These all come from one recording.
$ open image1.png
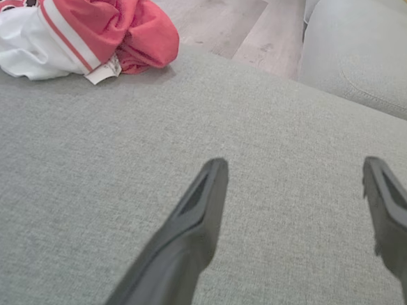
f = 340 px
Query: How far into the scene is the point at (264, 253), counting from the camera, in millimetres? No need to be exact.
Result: That's 221 mm.
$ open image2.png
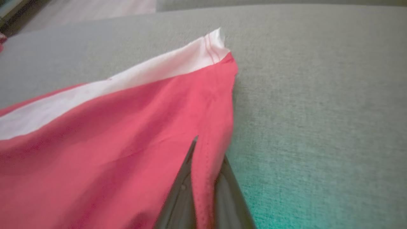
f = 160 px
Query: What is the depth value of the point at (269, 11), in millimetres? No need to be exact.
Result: 186 mm from the camera.
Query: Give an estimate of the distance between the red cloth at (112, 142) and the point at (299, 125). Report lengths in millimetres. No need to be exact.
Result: Just about 142 mm.
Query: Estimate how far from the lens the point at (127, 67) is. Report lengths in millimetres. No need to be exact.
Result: Somewhere near 171 mm.
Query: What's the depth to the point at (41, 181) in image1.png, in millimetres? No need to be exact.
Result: 243 mm or so.
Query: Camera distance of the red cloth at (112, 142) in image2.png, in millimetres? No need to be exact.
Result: Estimated at 121 mm.
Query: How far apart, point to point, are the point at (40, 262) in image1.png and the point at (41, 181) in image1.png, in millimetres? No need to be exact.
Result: approx 56 mm
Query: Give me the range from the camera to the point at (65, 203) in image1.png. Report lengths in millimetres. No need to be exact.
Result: It's roughly 233 mm from the lens.
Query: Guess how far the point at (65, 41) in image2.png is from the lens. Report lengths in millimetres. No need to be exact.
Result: Depth: 236 mm.
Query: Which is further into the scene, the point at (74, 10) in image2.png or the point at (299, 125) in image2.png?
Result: The point at (74, 10) in image2.png is further away.
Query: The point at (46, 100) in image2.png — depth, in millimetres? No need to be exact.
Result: 148 mm, roughly.
